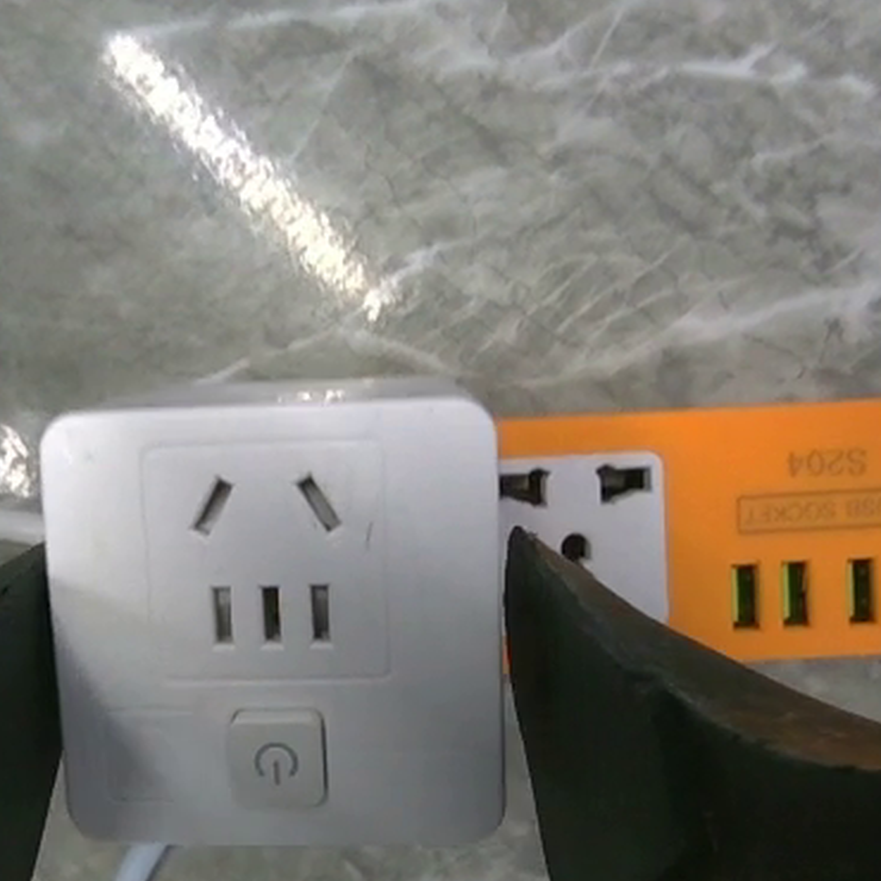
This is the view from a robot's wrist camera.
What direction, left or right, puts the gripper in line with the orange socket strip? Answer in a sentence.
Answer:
For the orange socket strip, it's right.
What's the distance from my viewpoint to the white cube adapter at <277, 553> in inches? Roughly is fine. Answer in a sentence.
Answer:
The camera is 5 inches from the white cube adapter at <277, 553>.
